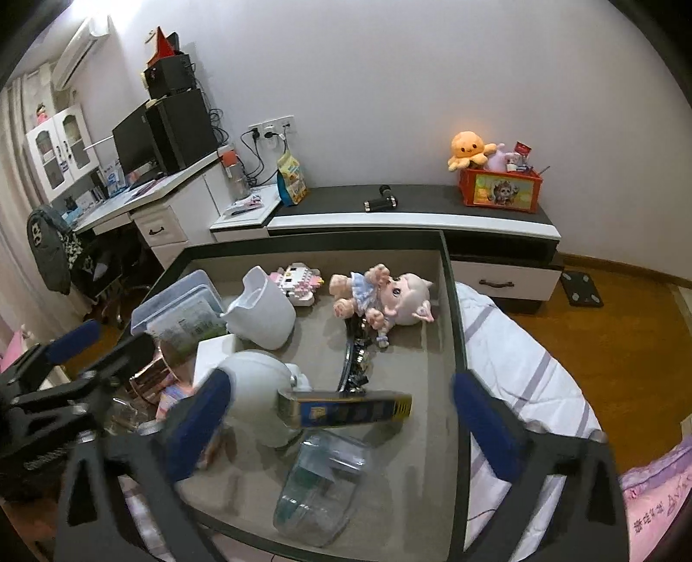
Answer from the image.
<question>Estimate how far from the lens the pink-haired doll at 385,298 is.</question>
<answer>7.8 in</answer>
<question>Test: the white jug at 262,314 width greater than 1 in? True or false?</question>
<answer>true</answer>
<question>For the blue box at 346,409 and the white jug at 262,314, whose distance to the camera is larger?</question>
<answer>the white jug</answer>
